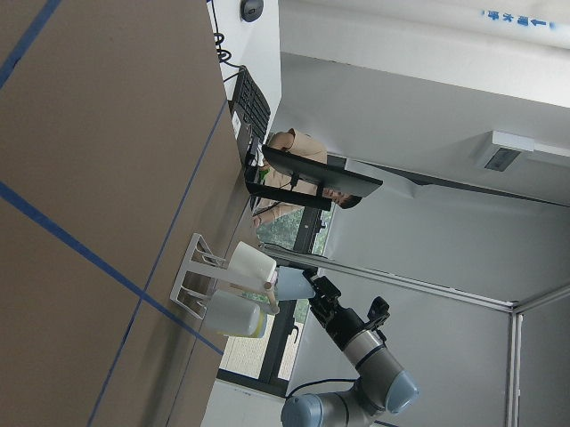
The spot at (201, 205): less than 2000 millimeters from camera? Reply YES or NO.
YES
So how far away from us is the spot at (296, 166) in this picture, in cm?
111.2
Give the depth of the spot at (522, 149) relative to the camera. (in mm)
2426
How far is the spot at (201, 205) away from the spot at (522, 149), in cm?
227.7
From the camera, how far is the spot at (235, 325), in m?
0.732
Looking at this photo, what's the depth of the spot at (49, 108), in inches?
13.9
